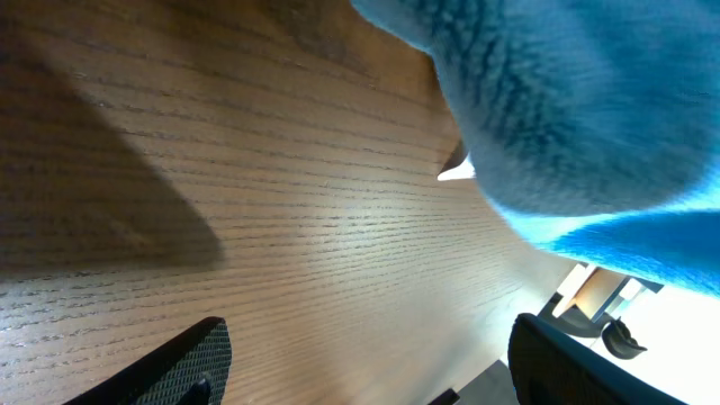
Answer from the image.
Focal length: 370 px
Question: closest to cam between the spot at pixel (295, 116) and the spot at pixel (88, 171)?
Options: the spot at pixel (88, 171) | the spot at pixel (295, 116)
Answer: the spot at pixel (88, 171)

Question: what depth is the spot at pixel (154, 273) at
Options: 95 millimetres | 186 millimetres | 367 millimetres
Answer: 95 millimetres

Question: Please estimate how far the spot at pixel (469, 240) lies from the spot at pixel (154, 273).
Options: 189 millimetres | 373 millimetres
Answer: 189 millimetres

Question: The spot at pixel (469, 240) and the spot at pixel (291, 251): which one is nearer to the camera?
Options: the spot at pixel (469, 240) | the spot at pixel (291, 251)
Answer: the spot at pixel (291, 251)

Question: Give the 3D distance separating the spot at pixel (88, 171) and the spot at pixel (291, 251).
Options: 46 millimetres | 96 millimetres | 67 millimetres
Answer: 67 millimetres

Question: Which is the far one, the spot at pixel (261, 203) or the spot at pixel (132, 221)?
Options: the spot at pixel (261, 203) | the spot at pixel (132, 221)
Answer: the spot at pixel (261, 203)

